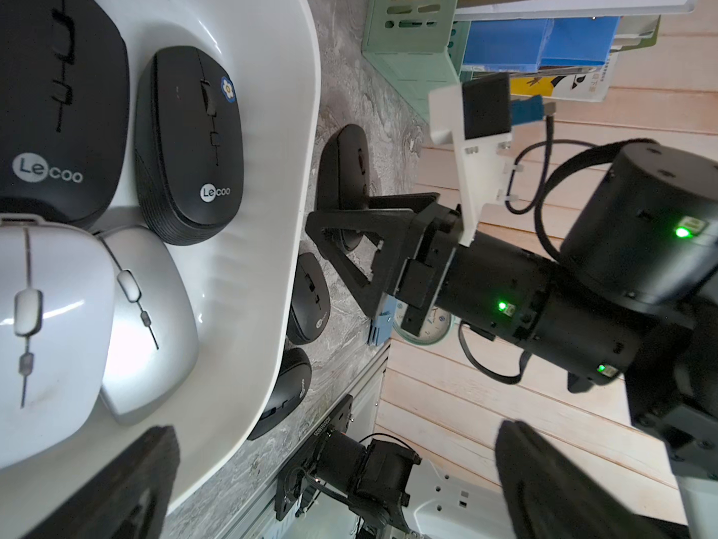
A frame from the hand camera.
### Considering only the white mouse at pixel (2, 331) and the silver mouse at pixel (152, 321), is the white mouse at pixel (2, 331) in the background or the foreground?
the foreground

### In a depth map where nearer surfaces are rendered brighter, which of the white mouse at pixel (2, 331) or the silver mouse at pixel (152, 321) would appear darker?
the silver mouse

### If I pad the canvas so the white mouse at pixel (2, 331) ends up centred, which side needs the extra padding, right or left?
left

